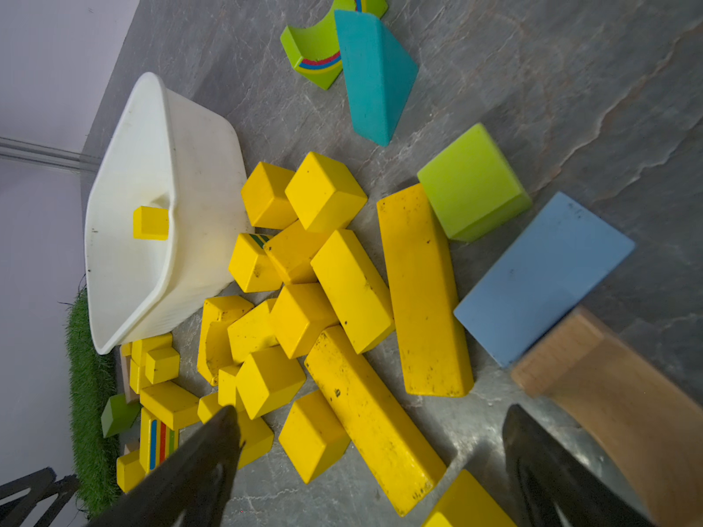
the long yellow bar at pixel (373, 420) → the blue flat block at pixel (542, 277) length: 105 millimeters
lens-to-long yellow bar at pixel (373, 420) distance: 155 millimeters
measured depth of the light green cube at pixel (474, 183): 107 millimeters
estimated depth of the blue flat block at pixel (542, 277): 105 millimeters
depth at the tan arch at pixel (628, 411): 92 millimeters
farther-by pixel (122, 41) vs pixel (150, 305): 288 millimeters
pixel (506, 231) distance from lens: 126 millimeters
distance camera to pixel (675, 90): 92 millimeters
